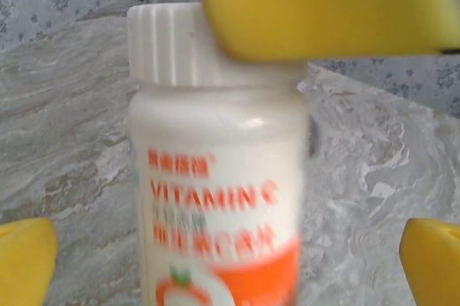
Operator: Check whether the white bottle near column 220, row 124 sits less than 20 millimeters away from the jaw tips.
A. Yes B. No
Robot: B. No
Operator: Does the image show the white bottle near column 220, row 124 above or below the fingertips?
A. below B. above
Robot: B. above
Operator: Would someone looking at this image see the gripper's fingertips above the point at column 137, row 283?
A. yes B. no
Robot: A. yes
